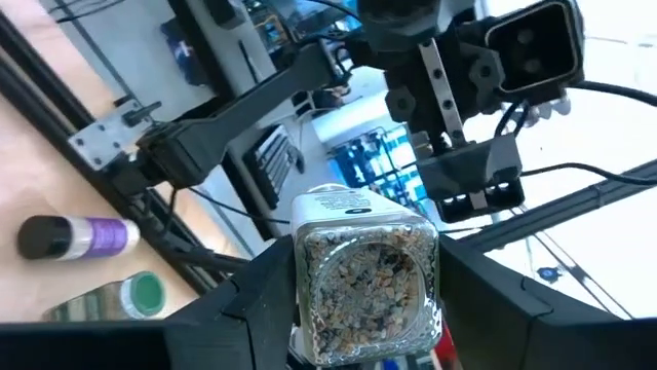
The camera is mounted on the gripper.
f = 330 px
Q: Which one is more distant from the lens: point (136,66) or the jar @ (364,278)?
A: Depth comparison of point (136,66) and the jar @ (364,278): the farther is point (136,66).
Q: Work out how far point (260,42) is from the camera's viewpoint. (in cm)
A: In this image, the depth of point (260,42) is roughly 108.9 cm.
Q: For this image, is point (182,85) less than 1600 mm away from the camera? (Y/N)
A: N
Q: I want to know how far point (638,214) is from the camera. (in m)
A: From where the picture was taken, point (638,214) is about 2.780 m away.
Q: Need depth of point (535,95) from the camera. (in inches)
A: The distance between the lens and point (535,95) is 8.6 in.
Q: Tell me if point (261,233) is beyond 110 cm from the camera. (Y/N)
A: N
